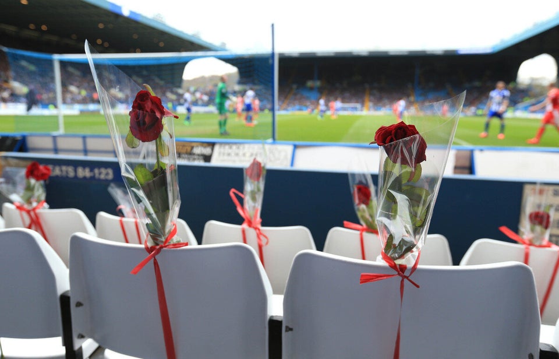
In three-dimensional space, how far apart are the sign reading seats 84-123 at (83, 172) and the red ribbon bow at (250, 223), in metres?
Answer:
1.31 m
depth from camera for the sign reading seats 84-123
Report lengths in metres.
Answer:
2.62 m
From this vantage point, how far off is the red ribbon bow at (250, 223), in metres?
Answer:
1.80 m
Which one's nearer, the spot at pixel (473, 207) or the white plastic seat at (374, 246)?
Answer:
the white plastic seat at (374, 246)
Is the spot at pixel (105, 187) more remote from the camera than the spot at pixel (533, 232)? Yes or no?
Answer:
yes
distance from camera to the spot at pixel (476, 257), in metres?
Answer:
1.67 m
